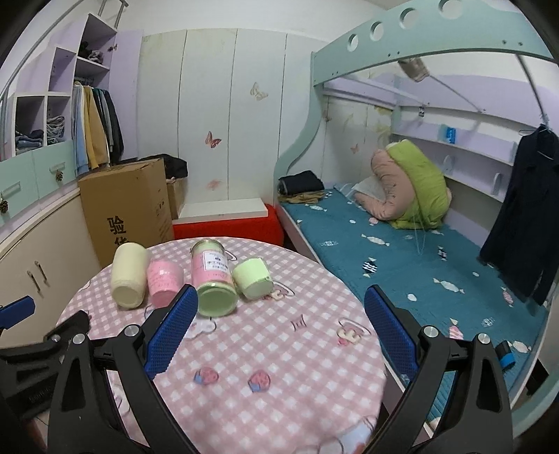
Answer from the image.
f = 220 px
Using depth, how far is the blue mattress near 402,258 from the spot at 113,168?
About 162.0 centimeters.
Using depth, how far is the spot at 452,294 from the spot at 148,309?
About 105.0 centimeters.
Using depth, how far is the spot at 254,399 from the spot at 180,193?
About 150.8 centimeters.
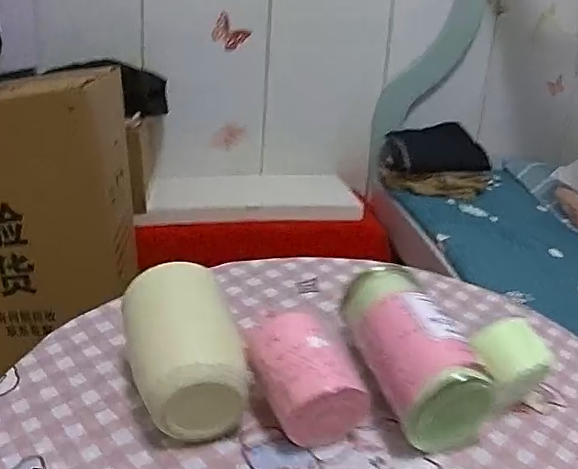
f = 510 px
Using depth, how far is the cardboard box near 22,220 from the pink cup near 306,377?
About 87.0 centimeters.
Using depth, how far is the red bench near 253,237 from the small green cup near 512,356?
About 114.5 centimeters.
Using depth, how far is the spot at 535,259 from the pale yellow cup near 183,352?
About 118.2 centimeters.
